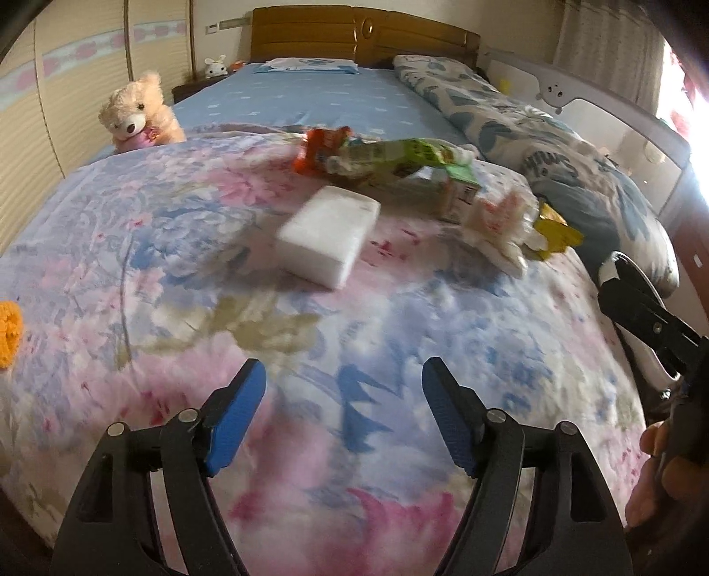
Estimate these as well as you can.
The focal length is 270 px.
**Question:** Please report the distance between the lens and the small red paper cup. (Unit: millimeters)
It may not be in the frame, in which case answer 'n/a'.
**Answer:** n/a

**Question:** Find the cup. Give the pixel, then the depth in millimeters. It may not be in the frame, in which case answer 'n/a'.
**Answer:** n/a

**Question:** Please tell me the depth of the surface at (305, 75) as seen from the camera. (Unit: millimeters)
**Answer:** approx. 1160 mm

**Question:** Give a pixel on a white foam block, and its distance along the optical axis in millimeters. It may not be in the frame, in which case answer 'n/a'.
**Answer:** (330, 235), 168 mm

**Question:** Determine the distance from the surface at (438, 471) to the surface at (539, 171). (Unit: millimeters)
**Answer:** approx. 515 mm

